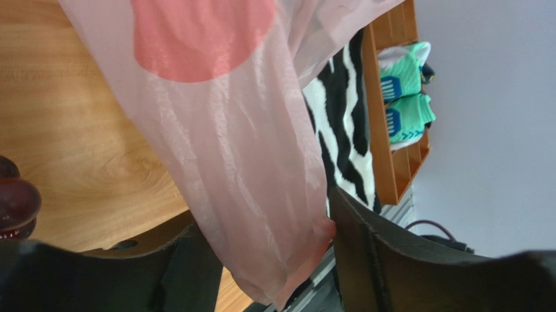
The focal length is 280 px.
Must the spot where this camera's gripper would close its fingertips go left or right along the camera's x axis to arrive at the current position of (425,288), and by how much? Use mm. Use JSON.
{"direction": "right", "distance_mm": 26}

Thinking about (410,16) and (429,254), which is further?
(410,16)

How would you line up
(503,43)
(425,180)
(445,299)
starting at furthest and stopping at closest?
(425,180), (503,43), (445,299)

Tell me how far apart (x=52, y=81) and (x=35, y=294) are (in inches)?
7.04

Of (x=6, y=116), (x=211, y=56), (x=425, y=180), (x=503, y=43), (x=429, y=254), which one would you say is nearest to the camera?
(x=429, y=254)

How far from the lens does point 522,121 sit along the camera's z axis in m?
0.55

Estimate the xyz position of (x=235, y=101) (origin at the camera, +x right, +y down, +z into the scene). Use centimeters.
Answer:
(-1.5, -1.9, 9.4)

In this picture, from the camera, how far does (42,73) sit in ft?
0.52

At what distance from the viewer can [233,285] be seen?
0.869 feet

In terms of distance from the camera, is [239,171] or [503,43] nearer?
[239,171]

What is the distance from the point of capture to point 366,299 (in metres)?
0.07

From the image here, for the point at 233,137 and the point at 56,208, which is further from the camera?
the point at 56,208

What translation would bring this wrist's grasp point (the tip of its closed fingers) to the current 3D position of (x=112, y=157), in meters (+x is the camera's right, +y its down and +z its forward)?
(-0.112, -0.020, 0.037)

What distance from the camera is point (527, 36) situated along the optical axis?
51.6cm

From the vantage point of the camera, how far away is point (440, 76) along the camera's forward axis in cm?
61.3

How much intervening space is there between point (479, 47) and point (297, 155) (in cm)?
64.1

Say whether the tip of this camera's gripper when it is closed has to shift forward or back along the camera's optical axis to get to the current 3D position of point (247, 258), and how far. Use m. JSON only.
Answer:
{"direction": "back", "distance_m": 0.042}

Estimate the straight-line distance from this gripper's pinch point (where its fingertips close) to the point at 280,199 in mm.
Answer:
45

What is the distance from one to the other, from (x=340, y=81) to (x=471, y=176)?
466 millimetres

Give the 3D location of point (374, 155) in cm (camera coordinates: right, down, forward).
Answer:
(15.0, -0.5, 45.9)

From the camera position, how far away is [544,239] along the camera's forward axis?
23.12 inches

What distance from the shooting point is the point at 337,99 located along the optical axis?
0.36 m

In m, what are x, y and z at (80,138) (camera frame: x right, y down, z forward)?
(-0.124, -0.012, 0.172)

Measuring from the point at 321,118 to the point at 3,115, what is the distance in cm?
26.4

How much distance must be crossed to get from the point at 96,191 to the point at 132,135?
43 mm

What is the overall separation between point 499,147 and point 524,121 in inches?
2.54

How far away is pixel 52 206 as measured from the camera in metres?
0.16
